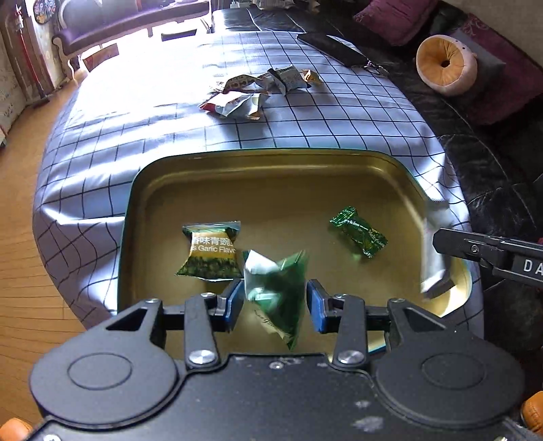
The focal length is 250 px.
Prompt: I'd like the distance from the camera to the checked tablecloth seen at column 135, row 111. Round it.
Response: The camera is 32 cm from the checked tablecloth seen at column 135, row 111.

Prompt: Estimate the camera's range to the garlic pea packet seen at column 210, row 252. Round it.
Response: Estimated at 19 cm.

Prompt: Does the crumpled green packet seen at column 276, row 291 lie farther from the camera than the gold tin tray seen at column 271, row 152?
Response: no

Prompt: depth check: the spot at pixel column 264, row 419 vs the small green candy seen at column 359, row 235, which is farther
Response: Farther: the small green candy seen at column 359, row 235

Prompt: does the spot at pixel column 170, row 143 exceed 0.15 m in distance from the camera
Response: yes

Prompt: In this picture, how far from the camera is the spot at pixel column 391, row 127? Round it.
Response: It's roughly 35 cm from the lens.

